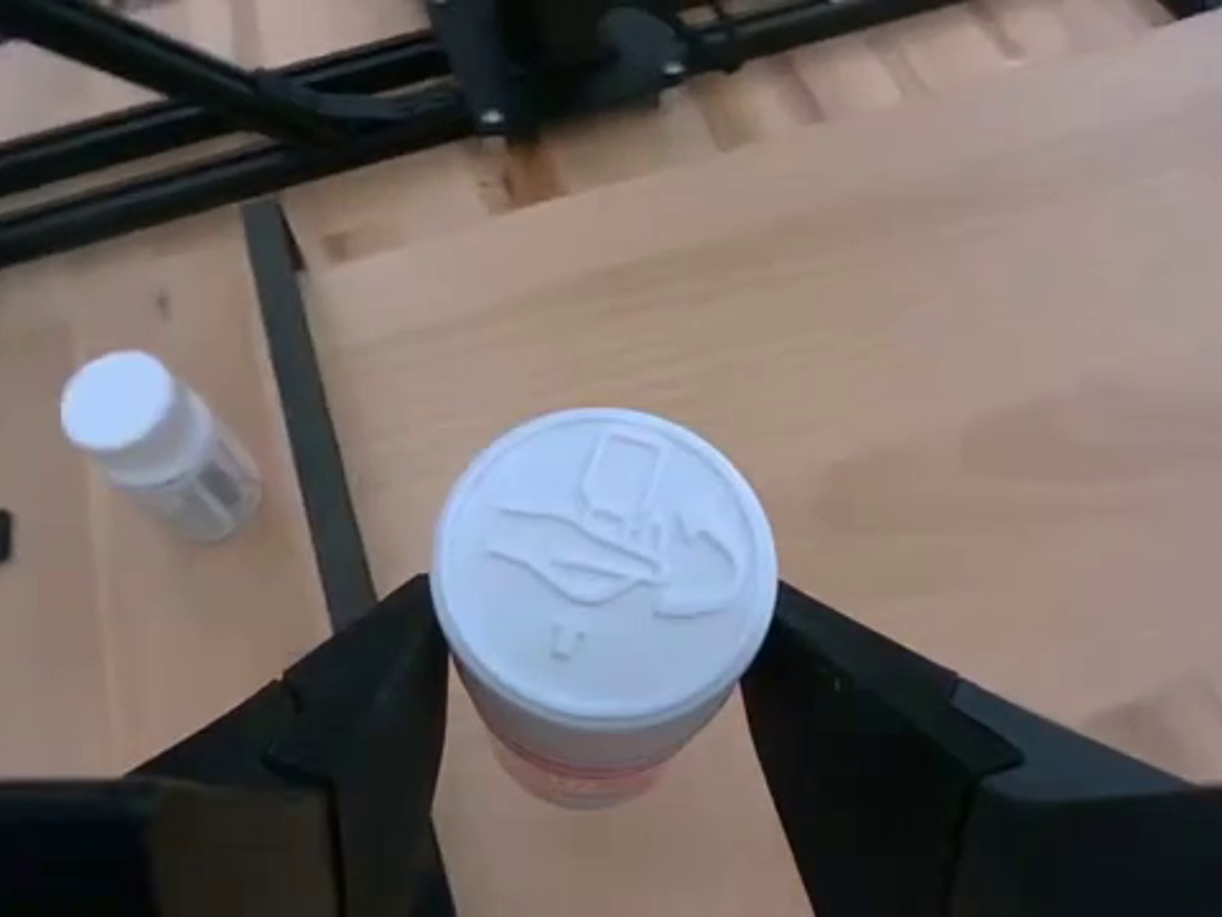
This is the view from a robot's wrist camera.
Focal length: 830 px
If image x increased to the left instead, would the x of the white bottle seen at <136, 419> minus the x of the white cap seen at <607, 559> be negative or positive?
positive
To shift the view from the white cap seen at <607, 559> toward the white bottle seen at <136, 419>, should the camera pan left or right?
left
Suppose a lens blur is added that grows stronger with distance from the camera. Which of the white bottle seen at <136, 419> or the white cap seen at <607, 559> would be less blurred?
the white cap
